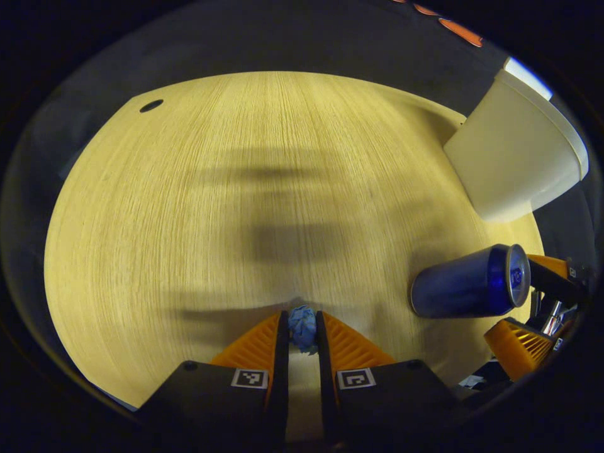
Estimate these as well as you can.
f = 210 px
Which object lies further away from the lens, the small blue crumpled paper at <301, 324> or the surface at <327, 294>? surface at <327, 294>
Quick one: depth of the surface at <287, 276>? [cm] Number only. 14.7
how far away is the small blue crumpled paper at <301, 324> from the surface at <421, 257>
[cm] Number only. 14.0
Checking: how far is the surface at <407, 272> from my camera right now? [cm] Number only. 16.5
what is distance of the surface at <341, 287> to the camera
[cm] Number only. 15.1
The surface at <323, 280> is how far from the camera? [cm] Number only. 15.1
